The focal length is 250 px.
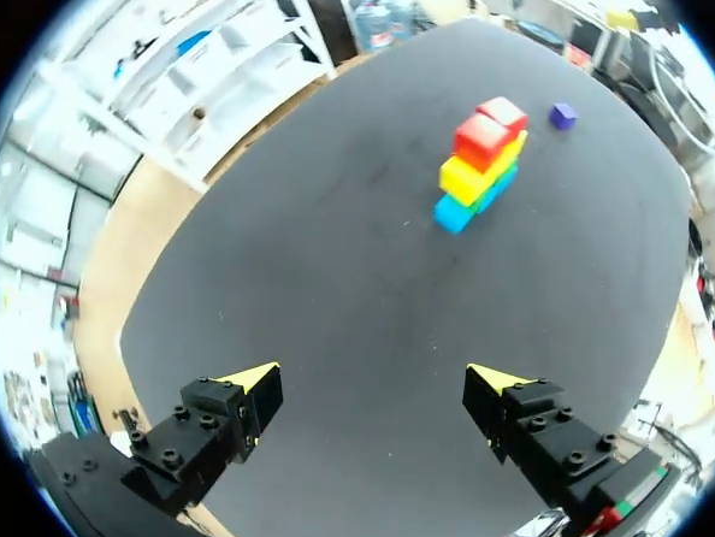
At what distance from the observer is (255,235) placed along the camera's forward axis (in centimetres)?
30.4

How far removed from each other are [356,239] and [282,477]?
30.5 cm

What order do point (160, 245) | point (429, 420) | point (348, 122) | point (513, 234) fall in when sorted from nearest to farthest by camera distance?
point (429, 420) < point (513, 234) < point (348, 122) < point (160, 245)

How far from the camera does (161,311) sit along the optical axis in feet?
1.054

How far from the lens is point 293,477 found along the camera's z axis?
220 millimetres

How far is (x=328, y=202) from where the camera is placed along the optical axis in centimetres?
29.0

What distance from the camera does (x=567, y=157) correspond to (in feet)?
0.766

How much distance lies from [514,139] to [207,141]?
1.521 m

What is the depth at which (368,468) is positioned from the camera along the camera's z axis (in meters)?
0.207

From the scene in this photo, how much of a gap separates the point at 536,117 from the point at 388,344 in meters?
0.383

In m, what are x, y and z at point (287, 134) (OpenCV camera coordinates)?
(-0.110, -0.205, 0.339)

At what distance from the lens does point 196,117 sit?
0.937 meters

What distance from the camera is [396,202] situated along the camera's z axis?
27.1 cm

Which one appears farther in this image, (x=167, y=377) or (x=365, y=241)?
(x=167, y=377)

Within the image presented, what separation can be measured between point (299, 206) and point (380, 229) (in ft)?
0.351

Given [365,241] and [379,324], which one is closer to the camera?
[379,324]

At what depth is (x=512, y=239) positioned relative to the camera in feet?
0.761

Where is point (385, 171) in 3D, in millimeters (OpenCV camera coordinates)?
(32, -115, 284)

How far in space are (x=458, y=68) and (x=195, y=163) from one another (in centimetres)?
145.6

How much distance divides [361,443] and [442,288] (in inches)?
7.16

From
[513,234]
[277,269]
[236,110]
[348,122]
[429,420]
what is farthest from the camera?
[236,110]

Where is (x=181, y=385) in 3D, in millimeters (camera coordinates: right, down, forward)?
(-268, 172, 282)

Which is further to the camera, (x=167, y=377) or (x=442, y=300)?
(x=167, y=377)
